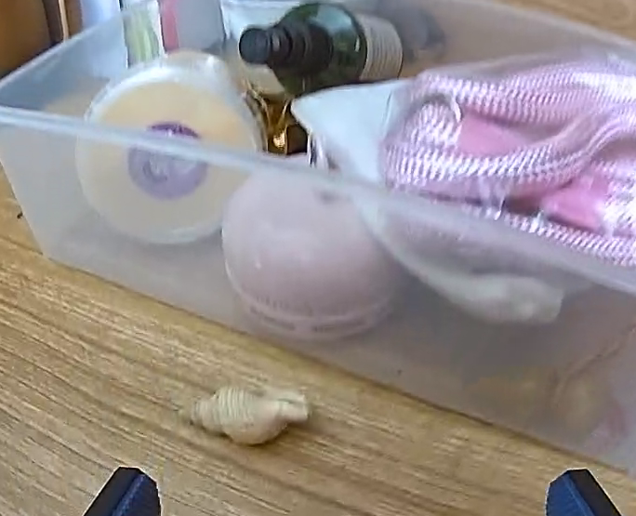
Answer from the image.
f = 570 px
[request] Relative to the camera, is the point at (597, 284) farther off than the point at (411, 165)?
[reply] no
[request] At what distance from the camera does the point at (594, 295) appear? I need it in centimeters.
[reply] I'd say 11.0 centimeters.
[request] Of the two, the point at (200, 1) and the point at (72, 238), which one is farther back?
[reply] The point at (200, 1) is the more distant one.
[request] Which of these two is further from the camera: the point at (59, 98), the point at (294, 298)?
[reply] My answer is the point at (59, 98).
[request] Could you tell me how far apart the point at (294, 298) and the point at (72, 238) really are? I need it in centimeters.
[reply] About 9.2 centimeters apart.
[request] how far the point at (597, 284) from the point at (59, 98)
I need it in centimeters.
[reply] About 19.8 centimeters, straight-line.
